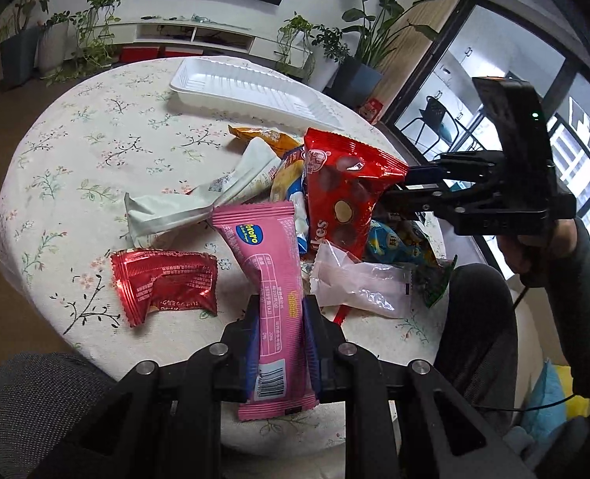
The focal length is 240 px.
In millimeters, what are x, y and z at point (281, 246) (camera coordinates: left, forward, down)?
(6, 110, 3)

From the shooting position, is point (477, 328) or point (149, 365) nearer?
point (149, 365)

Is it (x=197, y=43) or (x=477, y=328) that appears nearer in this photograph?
(x=477, y=328)

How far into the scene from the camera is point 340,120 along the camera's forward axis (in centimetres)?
48.3

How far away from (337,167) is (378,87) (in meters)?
2.945

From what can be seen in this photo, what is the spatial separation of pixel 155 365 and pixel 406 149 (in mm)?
3030

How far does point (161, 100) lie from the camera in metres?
0.255

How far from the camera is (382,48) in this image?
1.818 metres

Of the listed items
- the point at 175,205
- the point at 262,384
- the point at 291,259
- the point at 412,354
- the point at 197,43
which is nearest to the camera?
the point at 262,384

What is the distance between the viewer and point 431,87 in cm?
235.3

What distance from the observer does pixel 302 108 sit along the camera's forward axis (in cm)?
42.7

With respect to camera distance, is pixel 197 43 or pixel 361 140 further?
pixel 197 43

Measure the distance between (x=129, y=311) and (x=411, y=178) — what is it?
242 mm

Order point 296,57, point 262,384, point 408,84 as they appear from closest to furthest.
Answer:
point 262,384 < point 296,57 < point 408,84

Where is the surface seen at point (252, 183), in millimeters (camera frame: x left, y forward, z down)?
(36, 203, -49)

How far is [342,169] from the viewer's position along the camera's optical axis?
0.156 m

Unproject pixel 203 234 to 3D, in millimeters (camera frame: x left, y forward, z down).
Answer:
(69, 172, -4)

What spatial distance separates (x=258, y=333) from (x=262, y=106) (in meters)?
0.296

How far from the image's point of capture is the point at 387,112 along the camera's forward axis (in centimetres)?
261.9

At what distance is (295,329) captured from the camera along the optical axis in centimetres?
9.8

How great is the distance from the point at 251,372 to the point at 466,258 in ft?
7.046

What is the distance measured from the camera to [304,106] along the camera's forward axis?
0.437 m

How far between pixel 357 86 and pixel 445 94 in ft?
5.213
